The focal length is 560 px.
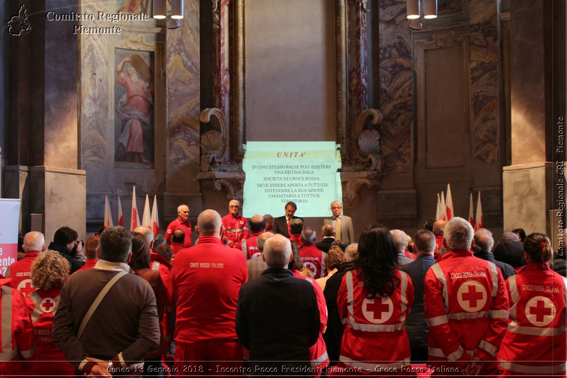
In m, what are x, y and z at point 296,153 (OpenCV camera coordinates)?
(0.27, -0.74, 11.56)

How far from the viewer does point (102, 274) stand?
131 inches

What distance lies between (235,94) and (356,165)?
2.92 meters

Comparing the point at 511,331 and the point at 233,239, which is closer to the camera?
the point at 511,331

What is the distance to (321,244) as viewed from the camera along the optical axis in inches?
251

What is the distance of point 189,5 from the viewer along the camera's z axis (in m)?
11.5

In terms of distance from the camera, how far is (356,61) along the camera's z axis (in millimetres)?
11672

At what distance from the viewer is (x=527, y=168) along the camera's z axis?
8469 millimetres

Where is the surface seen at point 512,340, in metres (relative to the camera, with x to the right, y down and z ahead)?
(1.58, 1.04, 3.86)

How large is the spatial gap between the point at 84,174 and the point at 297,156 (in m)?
4.33

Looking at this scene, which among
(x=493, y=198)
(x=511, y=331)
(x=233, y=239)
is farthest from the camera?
(x=493, y=198)

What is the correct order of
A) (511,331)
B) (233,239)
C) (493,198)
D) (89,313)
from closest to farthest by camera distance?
(89,313) < (511,331) < (233,239) < (493,198)

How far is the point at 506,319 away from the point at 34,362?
311cm

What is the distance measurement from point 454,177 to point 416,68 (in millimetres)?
2440

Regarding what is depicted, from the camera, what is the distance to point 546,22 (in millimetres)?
8492

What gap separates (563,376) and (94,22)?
33.1ft

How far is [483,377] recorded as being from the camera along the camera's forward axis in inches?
141

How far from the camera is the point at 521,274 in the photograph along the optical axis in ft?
12.7

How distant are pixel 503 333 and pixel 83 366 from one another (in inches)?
102

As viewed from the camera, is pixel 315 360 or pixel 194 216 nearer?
pixel 315 360

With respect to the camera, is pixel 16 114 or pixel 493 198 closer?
pixel 16 114

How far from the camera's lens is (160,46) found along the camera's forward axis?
38.8 ft

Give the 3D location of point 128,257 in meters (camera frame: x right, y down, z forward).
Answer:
(-0.98, 0.43, 3.53)
